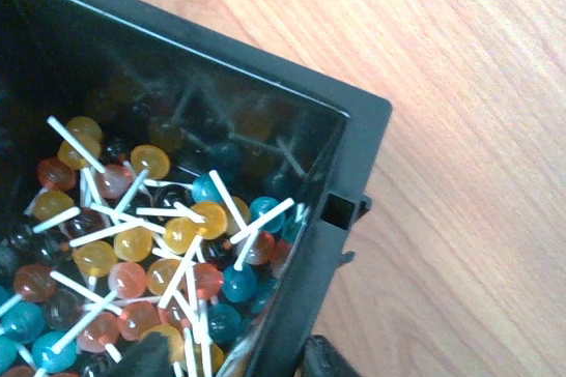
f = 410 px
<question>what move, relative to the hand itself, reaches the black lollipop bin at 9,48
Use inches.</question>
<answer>It needs 2.7 inches left, 2.5 inches up and 2.3 inches forward.</answer>
